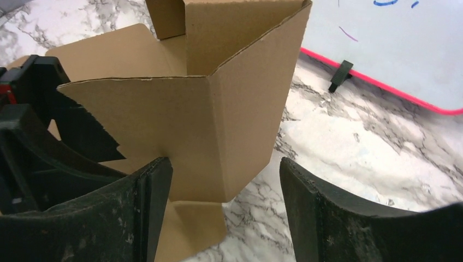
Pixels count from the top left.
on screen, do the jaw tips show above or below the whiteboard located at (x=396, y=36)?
below

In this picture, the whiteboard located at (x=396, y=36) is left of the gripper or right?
right

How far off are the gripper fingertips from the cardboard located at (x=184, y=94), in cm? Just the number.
6.2

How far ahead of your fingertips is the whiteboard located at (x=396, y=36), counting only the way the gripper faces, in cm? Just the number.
17.4

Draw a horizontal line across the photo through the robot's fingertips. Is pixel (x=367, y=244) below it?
yes

